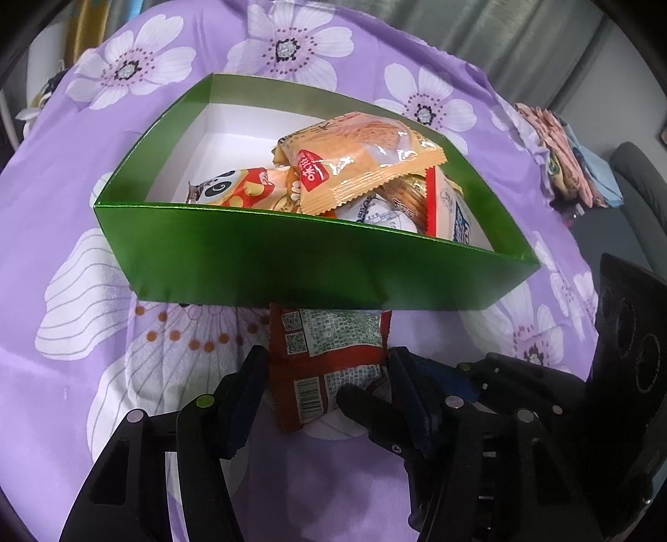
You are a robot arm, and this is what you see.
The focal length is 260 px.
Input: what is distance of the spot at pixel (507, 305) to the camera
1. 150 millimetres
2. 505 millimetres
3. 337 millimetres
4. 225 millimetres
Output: 4.
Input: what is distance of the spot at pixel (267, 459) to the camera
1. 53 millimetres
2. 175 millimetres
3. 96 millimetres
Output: 3.
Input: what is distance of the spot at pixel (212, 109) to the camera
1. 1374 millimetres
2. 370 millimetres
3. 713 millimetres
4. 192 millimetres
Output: 4.
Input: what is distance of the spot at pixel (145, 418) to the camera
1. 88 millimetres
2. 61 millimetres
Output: 2.
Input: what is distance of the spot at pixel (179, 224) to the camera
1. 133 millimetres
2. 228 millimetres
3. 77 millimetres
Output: 3.
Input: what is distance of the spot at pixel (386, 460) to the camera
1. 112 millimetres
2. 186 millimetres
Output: 1.
